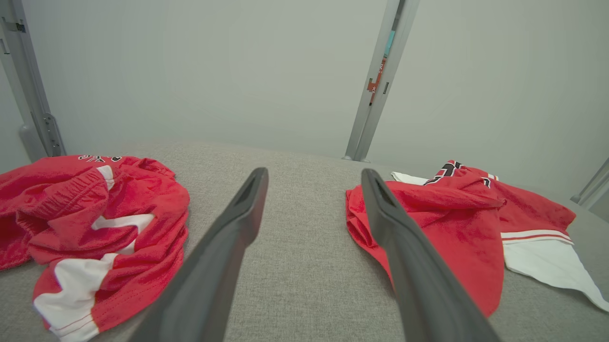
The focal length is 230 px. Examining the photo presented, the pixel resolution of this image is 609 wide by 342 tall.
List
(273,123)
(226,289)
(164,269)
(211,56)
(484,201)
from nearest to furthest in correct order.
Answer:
(226,289) < (164,269) < (484,201) < (211,56) < (273,123)

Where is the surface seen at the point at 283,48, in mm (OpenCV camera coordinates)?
(-54, -315, 634)

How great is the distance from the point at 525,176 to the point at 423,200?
0.89 meters

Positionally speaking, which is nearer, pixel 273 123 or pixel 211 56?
pixel 211 56

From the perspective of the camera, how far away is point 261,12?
0.59 metres

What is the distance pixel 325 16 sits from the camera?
0.60m

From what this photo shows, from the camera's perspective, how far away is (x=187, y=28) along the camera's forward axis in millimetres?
602

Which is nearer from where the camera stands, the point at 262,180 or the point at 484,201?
the point at 262,180

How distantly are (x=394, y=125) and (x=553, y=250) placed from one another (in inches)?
19.94

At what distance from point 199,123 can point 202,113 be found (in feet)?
0.12

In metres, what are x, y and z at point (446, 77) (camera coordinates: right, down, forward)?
(0.425, -0.256, 0.682)

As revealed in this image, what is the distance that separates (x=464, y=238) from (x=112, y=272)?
1.212 ft

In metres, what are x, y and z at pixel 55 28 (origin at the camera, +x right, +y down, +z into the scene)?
(-0.671, -0.367, 0.586)

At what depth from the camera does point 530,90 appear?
0.70 metres

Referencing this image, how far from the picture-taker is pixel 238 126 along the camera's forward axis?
0.73 metres

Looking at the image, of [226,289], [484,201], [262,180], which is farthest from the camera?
[484,201]

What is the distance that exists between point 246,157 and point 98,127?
25.56 inches

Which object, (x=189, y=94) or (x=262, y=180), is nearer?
(x=262, y=180)

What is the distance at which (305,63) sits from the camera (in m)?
0.65

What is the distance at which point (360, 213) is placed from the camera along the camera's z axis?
0.943 feet

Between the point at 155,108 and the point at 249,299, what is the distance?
0.71 m

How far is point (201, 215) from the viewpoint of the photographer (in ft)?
0.88

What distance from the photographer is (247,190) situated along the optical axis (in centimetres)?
9.0
